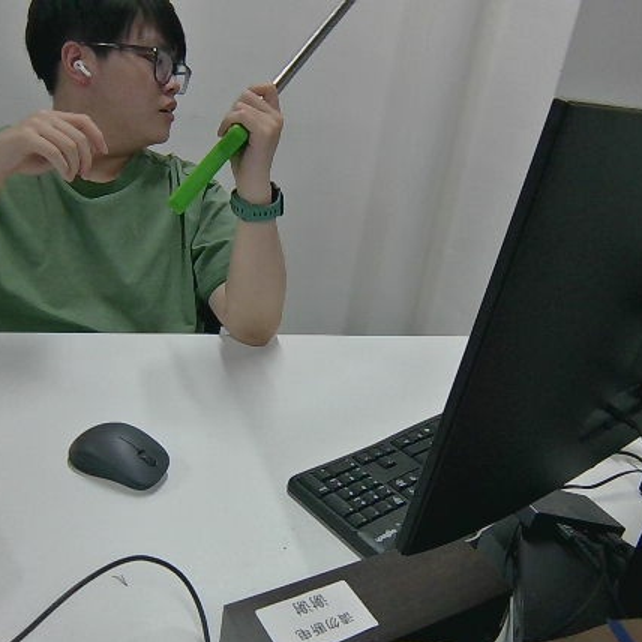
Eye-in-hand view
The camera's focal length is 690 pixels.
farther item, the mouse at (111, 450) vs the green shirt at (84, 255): The green shirt
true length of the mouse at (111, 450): 0.10 meters
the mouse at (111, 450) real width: 0.06 meters
